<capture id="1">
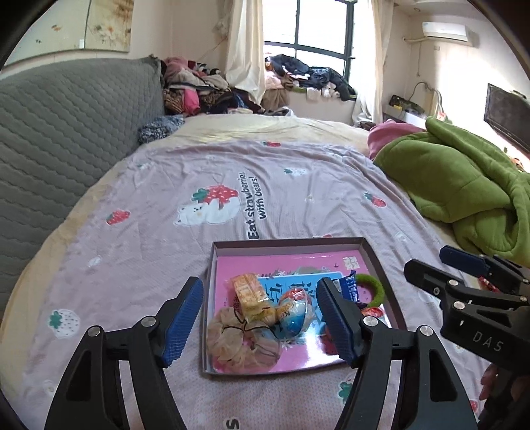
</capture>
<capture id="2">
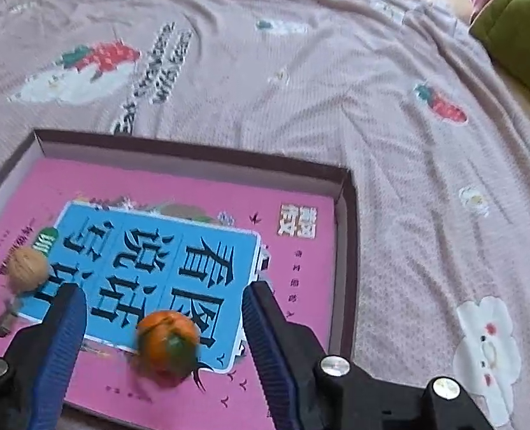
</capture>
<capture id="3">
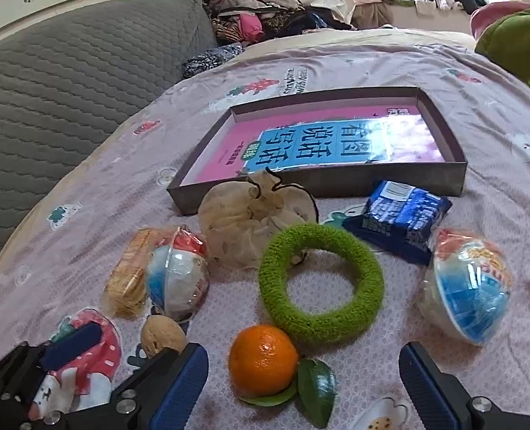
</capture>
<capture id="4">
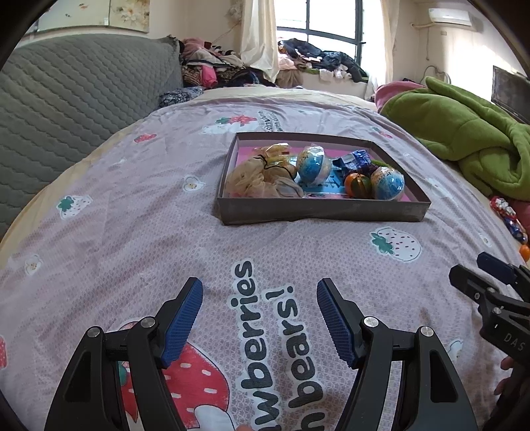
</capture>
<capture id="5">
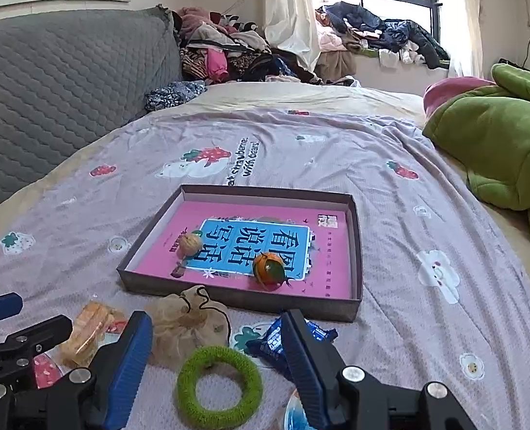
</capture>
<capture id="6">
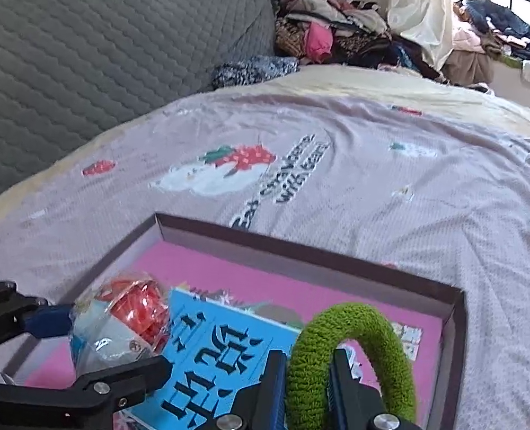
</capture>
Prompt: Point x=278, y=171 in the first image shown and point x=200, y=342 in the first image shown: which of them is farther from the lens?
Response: Point x=278, y=171 in the first image shown.

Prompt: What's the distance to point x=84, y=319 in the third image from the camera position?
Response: 22.3 cm.

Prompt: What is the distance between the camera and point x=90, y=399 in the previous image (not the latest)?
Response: 5.8 cm.

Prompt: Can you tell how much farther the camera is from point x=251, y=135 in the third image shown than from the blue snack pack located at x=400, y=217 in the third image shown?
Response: 23.2 cm.

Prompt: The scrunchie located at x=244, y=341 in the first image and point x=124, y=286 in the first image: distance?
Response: 23.3 cm.

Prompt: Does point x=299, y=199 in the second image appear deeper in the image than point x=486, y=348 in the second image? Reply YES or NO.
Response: YES.

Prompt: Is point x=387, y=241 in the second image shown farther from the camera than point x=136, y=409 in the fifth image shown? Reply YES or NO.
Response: YES.

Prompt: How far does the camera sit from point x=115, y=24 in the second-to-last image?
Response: 108.5 cm.

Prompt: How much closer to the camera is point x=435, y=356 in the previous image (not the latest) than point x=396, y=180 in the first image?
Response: 39.0 cm.

